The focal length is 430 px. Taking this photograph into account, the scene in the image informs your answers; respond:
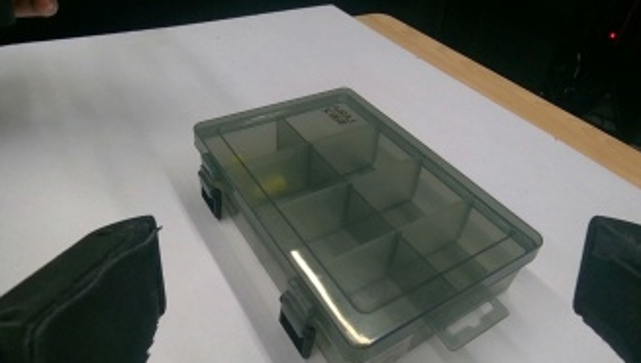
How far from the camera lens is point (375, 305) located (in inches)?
7.65

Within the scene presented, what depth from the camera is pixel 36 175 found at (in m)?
0.317

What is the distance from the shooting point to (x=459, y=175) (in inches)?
10.99

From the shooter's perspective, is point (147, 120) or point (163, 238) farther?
point (147, 120)

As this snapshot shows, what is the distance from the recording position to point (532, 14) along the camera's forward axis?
4.969 feet

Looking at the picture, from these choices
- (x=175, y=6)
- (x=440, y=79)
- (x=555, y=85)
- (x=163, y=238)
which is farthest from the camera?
(x=555, y=85)

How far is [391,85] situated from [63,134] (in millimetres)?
319

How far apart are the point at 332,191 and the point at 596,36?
1995 millimetres

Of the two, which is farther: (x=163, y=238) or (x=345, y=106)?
(x=345, y=106)

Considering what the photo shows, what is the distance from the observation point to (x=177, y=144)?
1.182 feet

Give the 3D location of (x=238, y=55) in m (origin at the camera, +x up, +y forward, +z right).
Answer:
(0.144, 0.502, -0.095)

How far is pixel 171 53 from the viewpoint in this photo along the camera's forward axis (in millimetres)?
494

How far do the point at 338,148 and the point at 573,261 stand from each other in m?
0.182

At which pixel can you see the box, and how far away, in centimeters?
[359,218], 26.8 centimeters

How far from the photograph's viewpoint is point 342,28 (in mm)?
599

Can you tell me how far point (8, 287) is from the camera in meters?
0.242

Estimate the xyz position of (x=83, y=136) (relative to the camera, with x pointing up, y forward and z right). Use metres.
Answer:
(0.037, 0.360, -0.197)

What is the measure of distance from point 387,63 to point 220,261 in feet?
1.131
